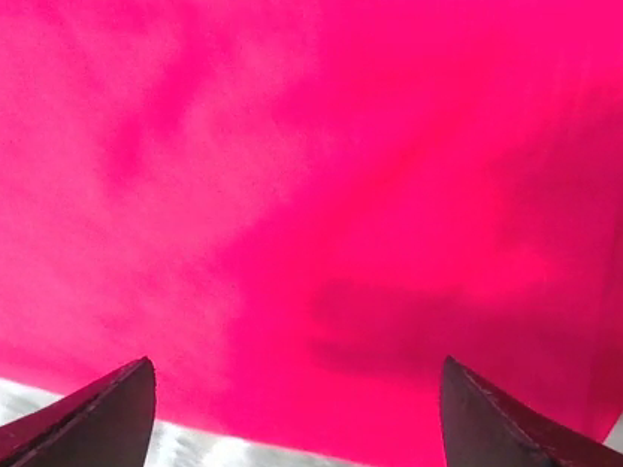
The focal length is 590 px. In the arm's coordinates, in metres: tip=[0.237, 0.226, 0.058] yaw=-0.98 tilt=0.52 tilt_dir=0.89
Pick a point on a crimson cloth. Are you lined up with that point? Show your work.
Crimson cloth: at (298, 175)
Spot straight below the gripper: (324, 307)
Offset right in the image ~ -0.008 m
Offset up in the image ~ 0.042 m
Image right, in the arm's axes = (cos(yaw), sin(yaw)) = (cos(-0.98), sin(-0.98)) = (0.557, -0.830)
Image up, in the arm's axes = (-sin(yaw), cos(yaw)) = (0.830, 0.557)
Move = offset right * image right + offset up * image up = -0.008 * (0.557, -0.830) + 0.042 * (0.830, 0.557) = (0.030, 0.030) m
New position = tip + move = (0.237, 0.226) + (0.030, 0.030) = (0.267, 0.256) m
Length of the move = sqrt(0.030**2 + 0.030**2) = 0.042 m
Lined up (within 0.02 m)? 0.042 >= 0.02, so no
